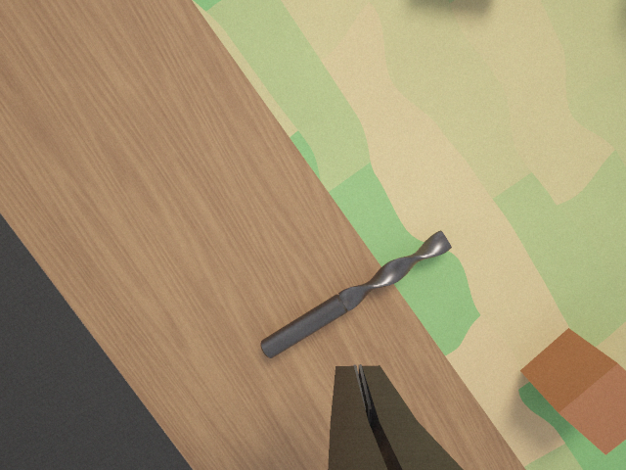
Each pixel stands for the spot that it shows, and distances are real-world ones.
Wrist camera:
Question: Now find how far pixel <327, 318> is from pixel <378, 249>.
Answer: 0.043 meters

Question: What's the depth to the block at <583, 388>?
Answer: 0.173 meters

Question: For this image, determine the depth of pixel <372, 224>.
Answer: 0.189 meters

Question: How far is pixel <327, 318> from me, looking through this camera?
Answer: 0.189 meters

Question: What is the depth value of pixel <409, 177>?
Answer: 0.184 meters

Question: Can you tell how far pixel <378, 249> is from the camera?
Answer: 0.192 meters

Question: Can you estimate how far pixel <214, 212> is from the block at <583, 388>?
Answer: 0.189 meters

